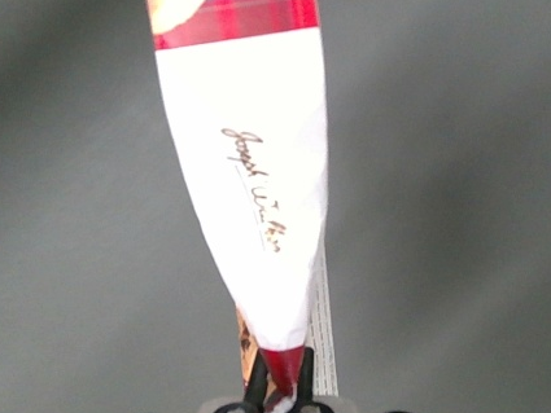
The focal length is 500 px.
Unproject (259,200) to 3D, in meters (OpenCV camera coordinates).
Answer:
(-0.004, -0.002, 0.123)

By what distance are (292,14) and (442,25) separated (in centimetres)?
39.6

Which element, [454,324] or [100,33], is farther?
[454,324]

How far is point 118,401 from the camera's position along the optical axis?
536 mm

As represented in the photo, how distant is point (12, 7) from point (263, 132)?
0.450 metres

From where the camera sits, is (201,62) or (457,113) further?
(457,113)

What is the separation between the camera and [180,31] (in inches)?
4.62

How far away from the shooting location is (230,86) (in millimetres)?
118

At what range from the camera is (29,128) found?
1.603ft

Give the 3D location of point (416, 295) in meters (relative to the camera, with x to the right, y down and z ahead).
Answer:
(0.145, 0.092, 0.506)

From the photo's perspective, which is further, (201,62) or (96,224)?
(96,224)

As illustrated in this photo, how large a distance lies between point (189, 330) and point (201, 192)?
0.422 meters

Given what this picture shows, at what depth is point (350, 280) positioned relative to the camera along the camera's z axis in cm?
50.6

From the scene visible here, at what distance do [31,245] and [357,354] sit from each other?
34.2cm

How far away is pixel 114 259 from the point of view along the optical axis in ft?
1.669

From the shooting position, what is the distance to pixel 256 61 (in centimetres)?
11.8

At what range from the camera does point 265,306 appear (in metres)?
0.128

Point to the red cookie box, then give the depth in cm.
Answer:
(249,162), 12.1 cm
